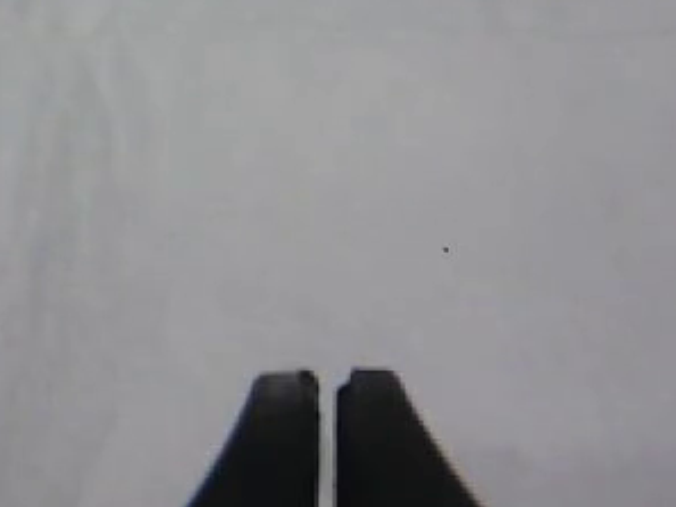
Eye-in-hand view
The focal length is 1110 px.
(1) Depth comparison between the point at (579,323) and the point at (169,21): which is farther?
Options: the point at (579,323) | the point at (169,21)
Solution: the point at (169,21)
(2) Give me the depth of the point at (522,262).
Options: 6.5 in | 16.6 in | 10.4 in | 26.7 in
Solution: 10.4 in
(3) Tell me how far into the scene the point at (642,317) sits, measured from the camera.
Options: 10.1 in | 2.2 in | 1.0 in | 4.7 in
Solution: 10.1 in
(4) How much distance separates the camera from the point at (592,264)?
Options: 10.4 in | 5.0 in | 21.5 in
Solution: 10.4 in
(5) Please tell me the depth of the point at (139,330) as seen from the camera.
Options: 9.7 in | 17.1 in
Solution: 9.7 in
(6) How far off is the point at (540,130) from whoever took this picture?
Options: 11.3 in | 6.8 in | 4.1 in | 2.5 in
Solution: 11.3 in
(7) Between the point at (522,262) and the point at (592,264), what's the distance (inches)?
Solution: 0.7 in
